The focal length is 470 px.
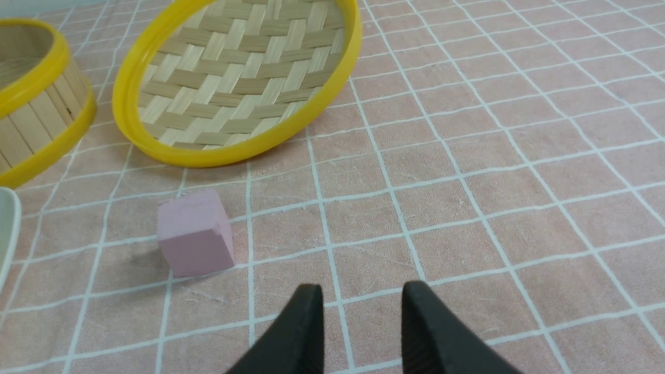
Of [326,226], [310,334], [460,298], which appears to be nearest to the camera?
[310,334]

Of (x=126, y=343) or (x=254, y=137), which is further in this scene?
(x=254, y=137)

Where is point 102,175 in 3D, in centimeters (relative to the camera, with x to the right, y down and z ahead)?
(-17.8, -0.9, 37.3)

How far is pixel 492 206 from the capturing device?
11.70 inches

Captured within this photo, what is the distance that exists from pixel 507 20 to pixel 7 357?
501 mm

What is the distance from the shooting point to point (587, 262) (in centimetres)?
25.7

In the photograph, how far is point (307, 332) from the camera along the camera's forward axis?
89 millimetres

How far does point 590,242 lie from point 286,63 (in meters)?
0.271

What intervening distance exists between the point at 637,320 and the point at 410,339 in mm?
184

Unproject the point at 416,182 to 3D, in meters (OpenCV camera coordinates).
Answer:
(0.058, -0.003, 0.323)

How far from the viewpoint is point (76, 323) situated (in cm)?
27.0

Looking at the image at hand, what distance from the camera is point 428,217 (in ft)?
0.973

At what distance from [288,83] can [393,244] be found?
179mm

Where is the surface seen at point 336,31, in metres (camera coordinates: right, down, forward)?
(0.003, -0.130, 0.398)

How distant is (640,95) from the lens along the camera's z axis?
36.5 centimetres

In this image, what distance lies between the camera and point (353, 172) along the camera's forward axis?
0.338 metres

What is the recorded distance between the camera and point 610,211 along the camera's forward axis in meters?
0.282

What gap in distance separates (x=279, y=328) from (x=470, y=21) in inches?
18.92

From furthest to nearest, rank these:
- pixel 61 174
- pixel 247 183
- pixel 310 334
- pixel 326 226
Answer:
1. pixel 61 174
2. pixel 247 183
3. pixel 326 226
4. pixel 310 334

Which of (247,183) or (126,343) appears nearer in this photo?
(126,343)

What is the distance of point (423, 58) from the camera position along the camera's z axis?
45.2 cm

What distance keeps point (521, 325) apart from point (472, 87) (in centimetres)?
23.0

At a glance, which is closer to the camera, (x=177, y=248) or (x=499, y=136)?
(x=177, y=248)
